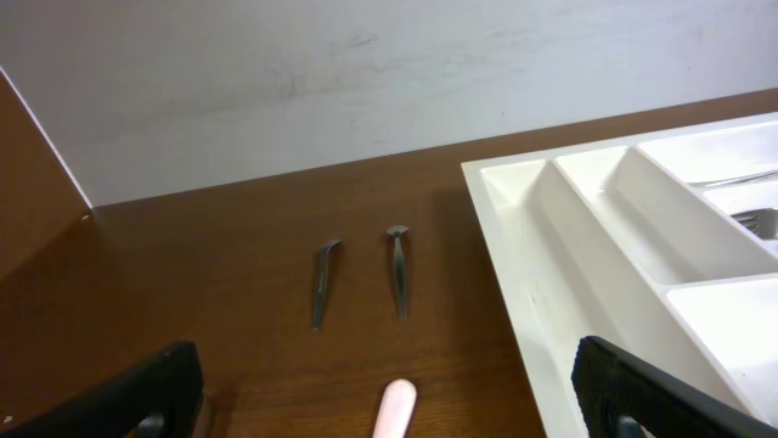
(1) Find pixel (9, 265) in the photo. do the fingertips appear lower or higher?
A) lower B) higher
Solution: A
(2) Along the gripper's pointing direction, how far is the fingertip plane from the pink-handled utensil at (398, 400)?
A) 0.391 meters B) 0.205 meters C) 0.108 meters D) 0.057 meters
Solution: C
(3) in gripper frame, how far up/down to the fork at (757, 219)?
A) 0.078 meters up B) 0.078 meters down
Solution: B
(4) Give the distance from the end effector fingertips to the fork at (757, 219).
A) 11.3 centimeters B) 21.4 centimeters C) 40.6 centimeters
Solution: C
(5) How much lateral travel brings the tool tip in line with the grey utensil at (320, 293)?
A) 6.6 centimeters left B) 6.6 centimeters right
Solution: A
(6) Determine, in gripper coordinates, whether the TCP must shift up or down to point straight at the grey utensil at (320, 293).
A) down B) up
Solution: A
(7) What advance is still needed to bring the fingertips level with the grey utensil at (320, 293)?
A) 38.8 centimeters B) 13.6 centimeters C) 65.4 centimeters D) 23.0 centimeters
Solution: D
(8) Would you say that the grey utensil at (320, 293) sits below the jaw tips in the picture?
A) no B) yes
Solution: A
